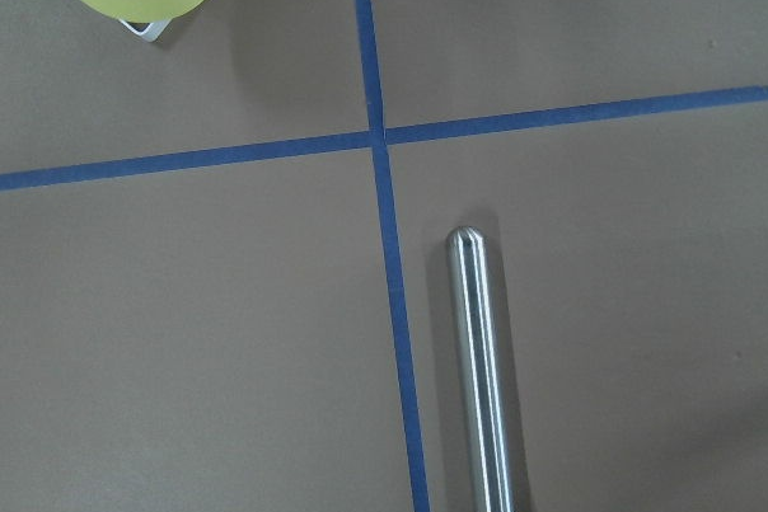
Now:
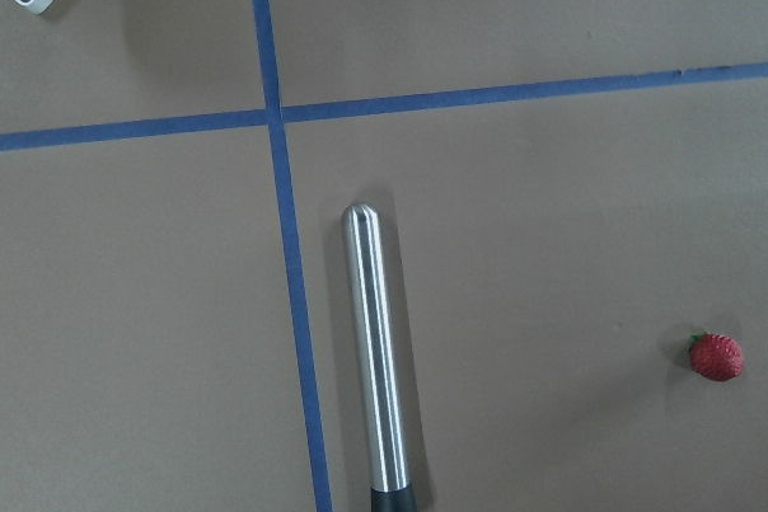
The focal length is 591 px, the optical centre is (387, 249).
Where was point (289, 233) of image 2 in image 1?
[392, 256]
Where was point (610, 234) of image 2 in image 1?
[731, 257]
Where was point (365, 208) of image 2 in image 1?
[471, 233]
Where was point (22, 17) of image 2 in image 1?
[136, 46]
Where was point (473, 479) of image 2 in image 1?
[577, 509]
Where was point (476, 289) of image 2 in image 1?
[583, 314]
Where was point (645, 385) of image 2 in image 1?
[765, 418]
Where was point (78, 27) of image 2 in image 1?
[188, 54]
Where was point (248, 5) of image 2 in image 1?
[353, 26]
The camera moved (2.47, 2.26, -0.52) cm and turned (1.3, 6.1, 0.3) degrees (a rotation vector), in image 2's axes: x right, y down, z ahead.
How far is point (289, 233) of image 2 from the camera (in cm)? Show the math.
Match in image 1: (392, 256)
Lens distortion: small
Without the rotation = (392, 256) rotated by (-1.3, -6.1, -0.3) degrees = (329, 270)
Disparity in x = 329 - 289 = 40 px
Pixels from centre = 329 - 387 = -58 px
Depth = (focal length × move right - pixels from centre × move ahead) / disparity = (591 × 2.47 - (-58) × (-0.52)) / 40 = (1459.77 - 30.16) / 40 = 1429.61 / 40 = 35.7 cm
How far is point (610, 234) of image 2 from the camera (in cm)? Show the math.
Match in image 1: (731, 257)
Lens distortion: small
Without the rotation = (731, 257) rotated by (-1.3, -6.1, -0.3) degrees = (652, 268)
Disparity in x = 652 - 610 = 42 px
Pixels from centre = 652 - 387 = 265 px
Depth = (focal length × move right - pixels from centre × move ahead) / disparity = (591 × 2.47 - 265 × (-0.52)) / 42 = (1459.77 - (-137.8)) / 42 = 1597.57 / 42 = 38.0 cm
